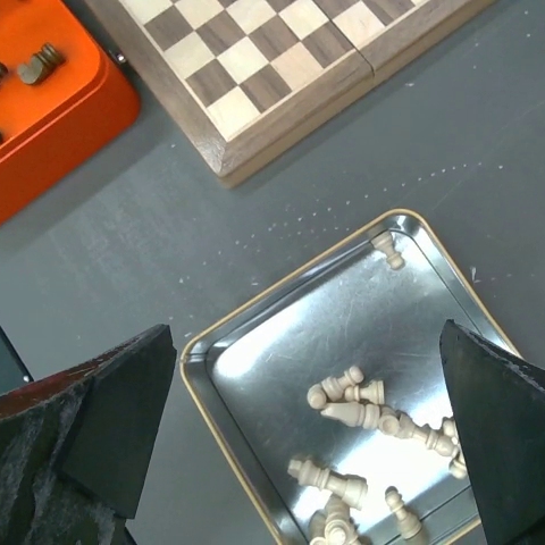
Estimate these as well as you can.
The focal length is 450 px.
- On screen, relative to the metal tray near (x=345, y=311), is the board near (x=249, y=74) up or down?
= up
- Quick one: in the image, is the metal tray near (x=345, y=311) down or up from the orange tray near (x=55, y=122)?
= down
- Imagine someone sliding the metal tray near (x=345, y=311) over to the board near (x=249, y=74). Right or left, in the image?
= left
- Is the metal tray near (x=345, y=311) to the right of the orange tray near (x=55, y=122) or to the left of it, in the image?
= right
